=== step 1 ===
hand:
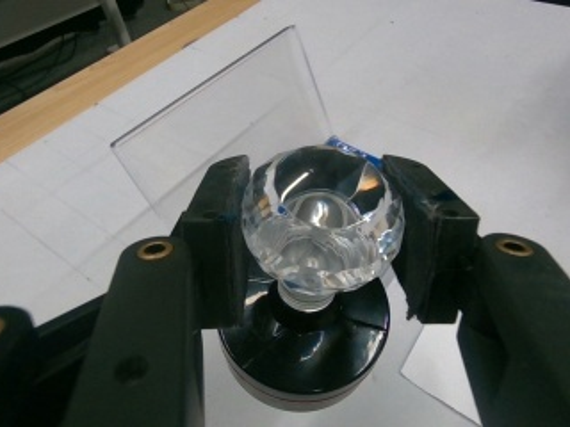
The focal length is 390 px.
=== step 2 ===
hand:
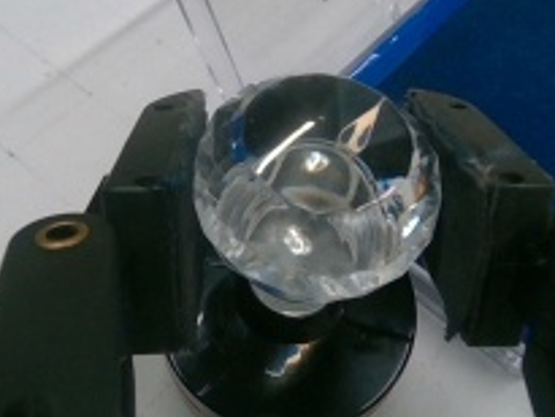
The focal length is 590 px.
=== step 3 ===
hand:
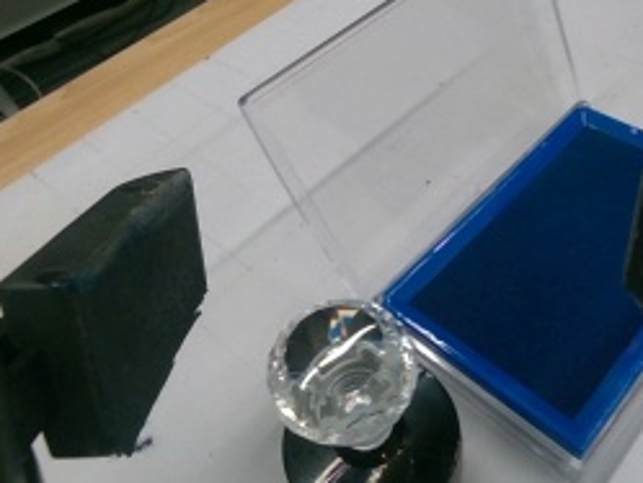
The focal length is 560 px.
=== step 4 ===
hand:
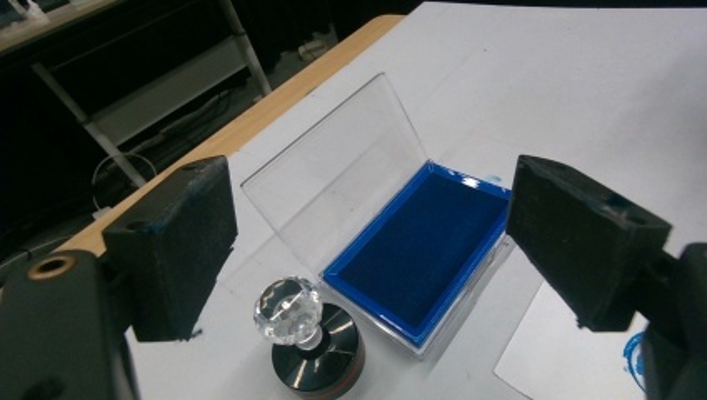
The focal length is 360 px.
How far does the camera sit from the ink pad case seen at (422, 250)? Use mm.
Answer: About 246 mm.
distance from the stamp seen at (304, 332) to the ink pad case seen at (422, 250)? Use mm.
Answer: About 105 mm.
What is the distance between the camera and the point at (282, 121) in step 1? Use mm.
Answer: About 254 mm.
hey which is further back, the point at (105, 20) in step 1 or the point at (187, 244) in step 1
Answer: The point at (105, 20) in step 1.
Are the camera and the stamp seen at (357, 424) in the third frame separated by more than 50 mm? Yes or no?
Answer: Yes.
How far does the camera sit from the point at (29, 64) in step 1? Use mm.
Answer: About 1729 mm.
